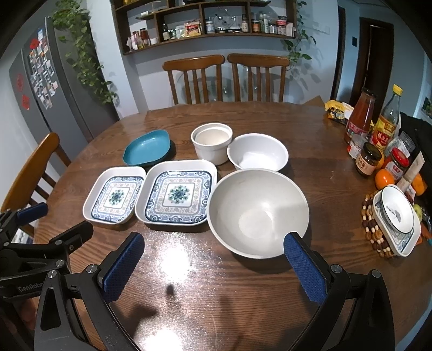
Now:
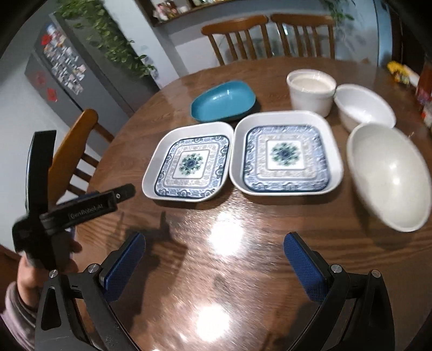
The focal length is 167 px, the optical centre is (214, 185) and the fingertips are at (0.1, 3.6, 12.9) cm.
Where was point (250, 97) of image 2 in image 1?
[167, 145]
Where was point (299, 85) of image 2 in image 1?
[200, 140]
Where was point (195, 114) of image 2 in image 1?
[127, 157]
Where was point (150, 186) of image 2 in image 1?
[89, 210]
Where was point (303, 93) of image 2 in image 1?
[201, 146]
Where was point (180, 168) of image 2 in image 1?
[109, 200]
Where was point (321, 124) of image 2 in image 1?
[212, 171]
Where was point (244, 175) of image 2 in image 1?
[146, 209]
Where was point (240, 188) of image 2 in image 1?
[139, 218]
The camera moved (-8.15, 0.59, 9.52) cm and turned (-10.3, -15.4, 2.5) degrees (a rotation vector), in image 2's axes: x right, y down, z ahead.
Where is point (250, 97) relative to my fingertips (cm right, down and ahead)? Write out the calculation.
Match in image 1: (167, 145)
Lens distortion: too large to triangulate
Depth ~ 27.4 cm
Right of the camera ~ 6.7 cm
Down from the camera ~ -16.3 cm
From the fingertips = (right, down, depth) - fingertips = (6.7, -16.3, 27.4) - (0.1, 3.6, 12.9) = (6.6, -19.9, 14.5) cm
Between the fingers? no
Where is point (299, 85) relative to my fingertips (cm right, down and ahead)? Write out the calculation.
Match in image 1: (200, 140)
Lens distortion: too large to triangulate
Depth ~ 21.7 cm
Right of the camera ~ 14.1 cm
Down from the camera ~ -16.6 cm
From the fingertips = (right, down, depth) - fingertips = (14.1, -16.6, 21.7) - (0.1, 3.6, 12.9) = (14.0, -20.2, 8.8) cm
Between the fingers? no
